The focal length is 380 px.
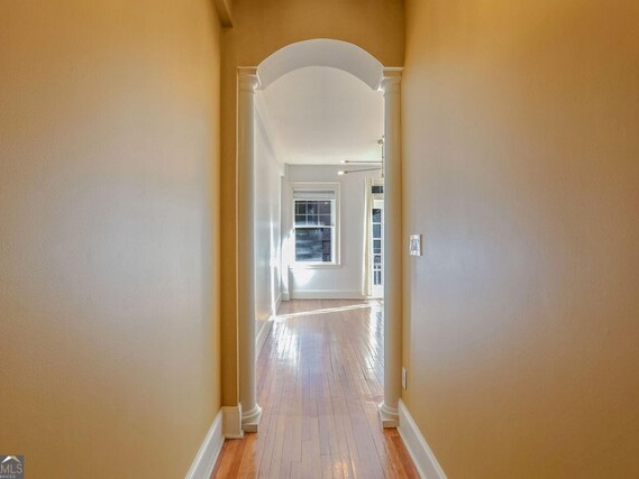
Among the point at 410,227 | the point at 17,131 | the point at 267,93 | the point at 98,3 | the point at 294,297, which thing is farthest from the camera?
the point at 294,297

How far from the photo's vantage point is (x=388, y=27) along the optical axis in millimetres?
2431

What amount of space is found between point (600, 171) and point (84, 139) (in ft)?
3.83

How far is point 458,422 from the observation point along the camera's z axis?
1.56 metres

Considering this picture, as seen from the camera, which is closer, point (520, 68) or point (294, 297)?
point (520, 68)

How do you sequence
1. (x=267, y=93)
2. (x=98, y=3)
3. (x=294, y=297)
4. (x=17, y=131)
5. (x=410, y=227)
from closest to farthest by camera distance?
(x=17, y=131)
(x=98, y=3)
(x=410, y=227)
(x=267, y=93)
(x=294, y=297)

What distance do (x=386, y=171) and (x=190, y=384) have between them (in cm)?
171

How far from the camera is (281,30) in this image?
2.40m

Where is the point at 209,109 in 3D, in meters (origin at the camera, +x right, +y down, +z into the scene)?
(-0.62, -0.73, 2.11)

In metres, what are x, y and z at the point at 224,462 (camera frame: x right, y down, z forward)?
(-0.54, 1.26, 2.12)

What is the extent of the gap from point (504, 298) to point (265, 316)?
13.6ft

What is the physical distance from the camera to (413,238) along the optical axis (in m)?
2.21

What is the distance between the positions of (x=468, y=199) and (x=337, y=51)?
161 cm

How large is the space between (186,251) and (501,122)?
53.4 inches

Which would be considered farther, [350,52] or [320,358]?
[320,358]

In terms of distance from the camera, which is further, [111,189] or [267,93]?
[267,93]

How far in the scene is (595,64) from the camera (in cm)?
83

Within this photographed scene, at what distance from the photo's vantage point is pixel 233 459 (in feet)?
7.09

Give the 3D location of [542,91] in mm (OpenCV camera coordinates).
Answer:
(583, -387, 1004)

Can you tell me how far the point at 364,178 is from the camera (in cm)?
792

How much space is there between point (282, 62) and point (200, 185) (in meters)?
1.19

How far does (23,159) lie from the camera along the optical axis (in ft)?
2.33

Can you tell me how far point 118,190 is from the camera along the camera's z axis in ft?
3.54
